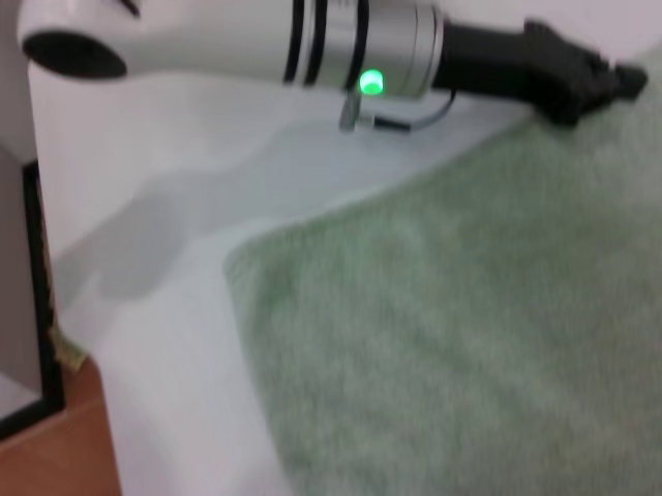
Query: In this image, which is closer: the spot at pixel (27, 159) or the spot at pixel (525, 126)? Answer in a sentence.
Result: That would be the spot at pixel (525, 126).
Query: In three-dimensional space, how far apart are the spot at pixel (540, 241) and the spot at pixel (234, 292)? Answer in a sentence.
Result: I'd say 19 cm.
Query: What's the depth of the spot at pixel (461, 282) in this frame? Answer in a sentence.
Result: It's 36 cm away.
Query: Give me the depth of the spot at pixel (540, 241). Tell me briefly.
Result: Maybe 36 cm.
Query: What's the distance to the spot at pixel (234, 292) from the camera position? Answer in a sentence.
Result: It's about 40 cm away.
